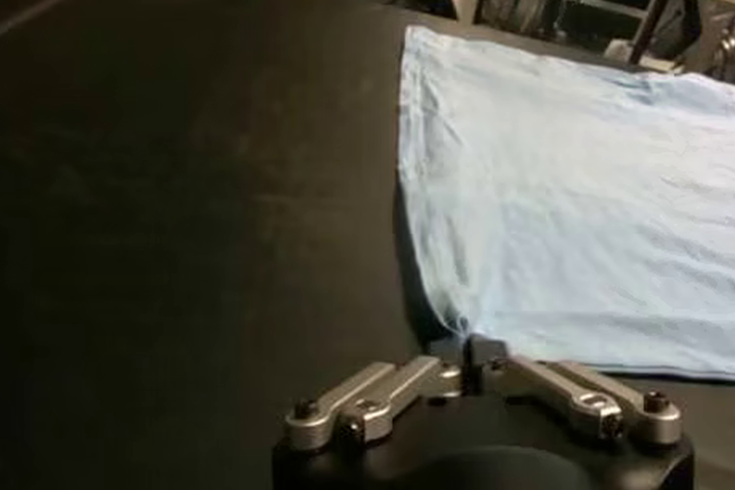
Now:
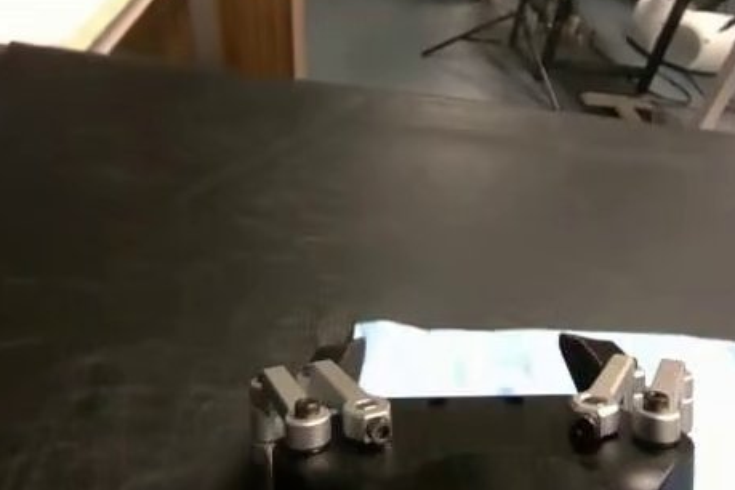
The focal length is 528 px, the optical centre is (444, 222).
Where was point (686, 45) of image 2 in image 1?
hidden
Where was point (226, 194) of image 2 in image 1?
[298, 30]
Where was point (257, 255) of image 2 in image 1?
[320, 53]
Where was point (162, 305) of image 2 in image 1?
[270, 59]
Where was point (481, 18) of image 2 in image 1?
hidden
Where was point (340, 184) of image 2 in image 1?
[367, 38]
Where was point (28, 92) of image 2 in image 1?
out of view
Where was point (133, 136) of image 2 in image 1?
[237, 0]
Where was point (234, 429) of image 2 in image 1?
[316, 101]
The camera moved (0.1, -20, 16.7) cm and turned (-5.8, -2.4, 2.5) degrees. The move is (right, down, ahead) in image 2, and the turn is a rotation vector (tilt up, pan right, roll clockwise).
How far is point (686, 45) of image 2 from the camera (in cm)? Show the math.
Same point in image 1: hidden, so can't triangulate
Estimated depth ≈ 253.3 cm
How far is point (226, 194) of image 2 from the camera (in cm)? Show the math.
Same point in image 1: (298, 30)
Lens distortion: small
With the camera's turn undone = (298, 30) rotated by (5.8, 2.4, -2.5) degrees = (306, -24)
Disparity in y = -24 - 194 = -218 px
Pixels from centre = -24 - 222 = -246 px
Depth = (focal length × move down - pixels from centre × move ahead) / disparity = (528 × (-20) - (-246) × 16.7) / (-218) = (-10560 - (-4108.2)) / (-218) = -6451.8 / (-218) = 29.6 cm
